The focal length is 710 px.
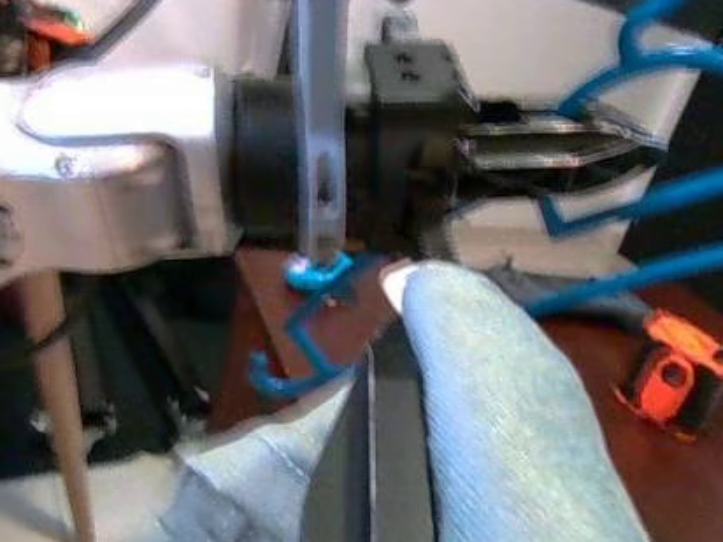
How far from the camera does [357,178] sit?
0.670 ft

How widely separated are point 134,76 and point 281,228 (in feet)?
0.19

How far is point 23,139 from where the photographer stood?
183mm

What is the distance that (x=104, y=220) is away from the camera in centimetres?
18.9

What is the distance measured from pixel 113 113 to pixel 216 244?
0.148 feet

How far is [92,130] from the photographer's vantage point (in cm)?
18.3

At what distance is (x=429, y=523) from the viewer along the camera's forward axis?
71 millimetres

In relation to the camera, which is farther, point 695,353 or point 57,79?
point 695,353

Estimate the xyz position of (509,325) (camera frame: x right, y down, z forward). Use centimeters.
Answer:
(1.9, 0.7, 9.0)

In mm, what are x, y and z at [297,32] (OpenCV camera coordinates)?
(-15, -57, 167)

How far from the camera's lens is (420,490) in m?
0.07

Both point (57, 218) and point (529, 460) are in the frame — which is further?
point (57, 218)

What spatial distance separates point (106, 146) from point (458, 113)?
0.10 m

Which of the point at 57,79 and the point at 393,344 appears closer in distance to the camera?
the point at 393,344

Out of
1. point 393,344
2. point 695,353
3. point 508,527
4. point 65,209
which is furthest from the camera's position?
point 695,353

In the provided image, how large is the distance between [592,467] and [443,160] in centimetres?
13.7

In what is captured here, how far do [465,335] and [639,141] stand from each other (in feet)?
0.49

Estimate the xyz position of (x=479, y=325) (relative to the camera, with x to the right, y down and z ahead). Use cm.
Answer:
(1.5, 0.7, 8.9)

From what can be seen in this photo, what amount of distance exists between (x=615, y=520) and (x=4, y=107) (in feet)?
0.59

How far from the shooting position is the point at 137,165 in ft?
0.60

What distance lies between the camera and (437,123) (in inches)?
7.74

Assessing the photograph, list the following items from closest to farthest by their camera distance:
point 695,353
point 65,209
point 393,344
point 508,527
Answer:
point 508,527 < point 393,344 < point 65,209 < point 695,353

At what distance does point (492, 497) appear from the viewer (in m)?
0.07
